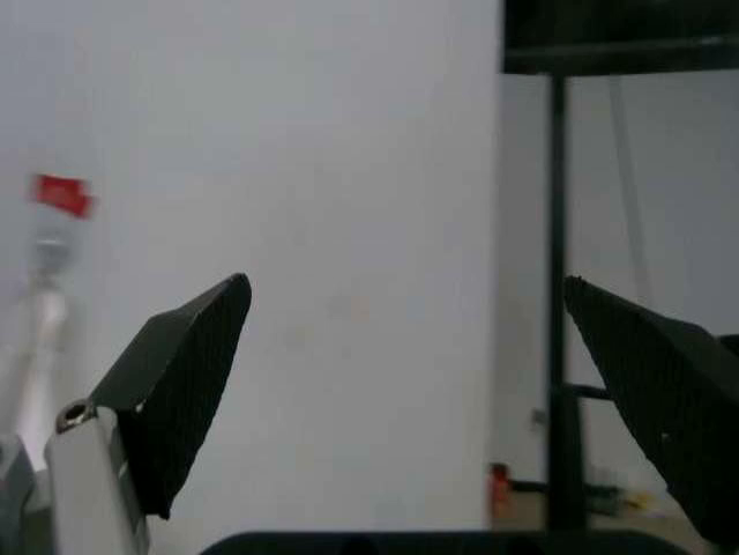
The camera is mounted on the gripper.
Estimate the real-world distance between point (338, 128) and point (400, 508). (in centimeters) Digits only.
34.9
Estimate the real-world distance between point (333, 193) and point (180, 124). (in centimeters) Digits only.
18.9
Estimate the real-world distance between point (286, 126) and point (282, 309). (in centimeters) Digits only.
16.8
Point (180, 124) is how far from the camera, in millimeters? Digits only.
439
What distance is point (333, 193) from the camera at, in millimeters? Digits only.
460
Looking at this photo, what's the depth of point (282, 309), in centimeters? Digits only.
43.5
